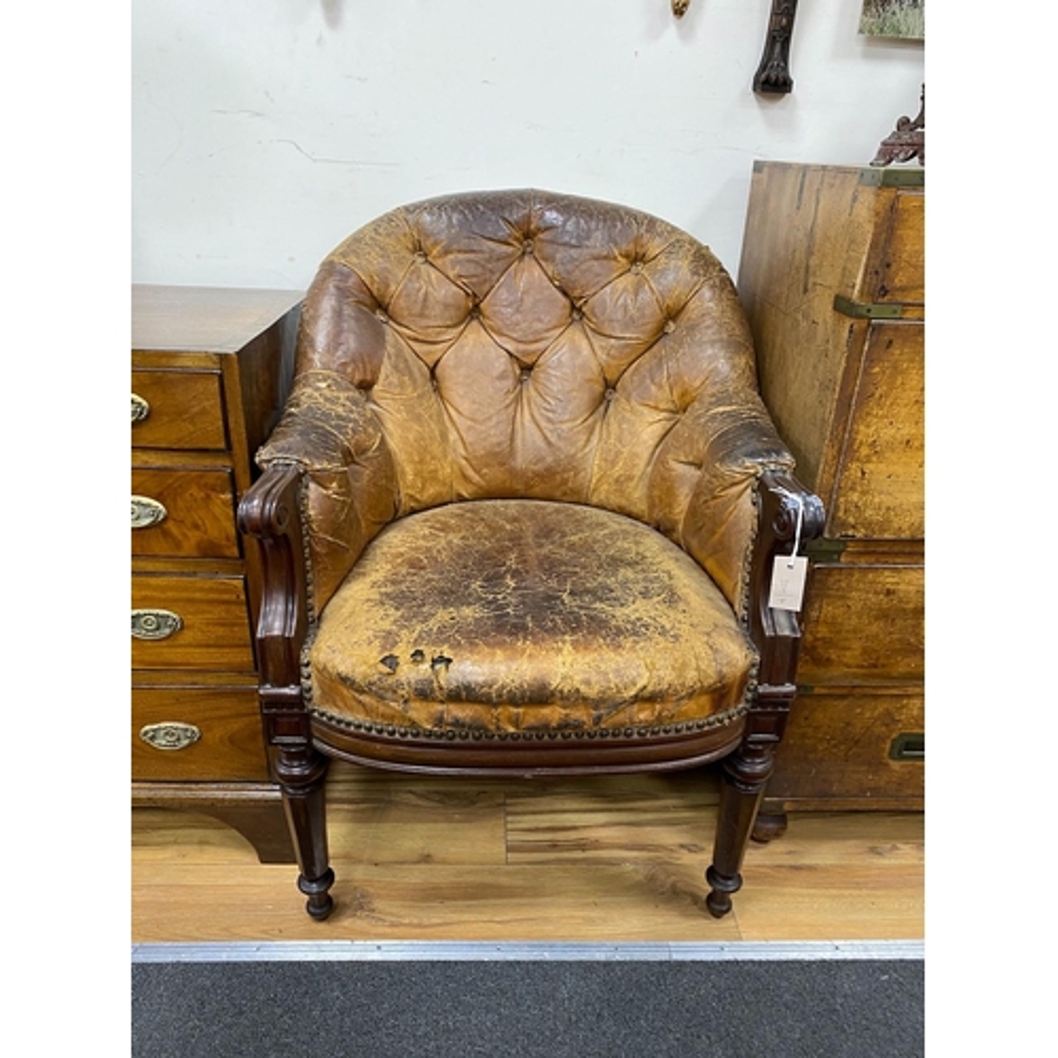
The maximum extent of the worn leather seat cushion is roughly 50.7 cm.
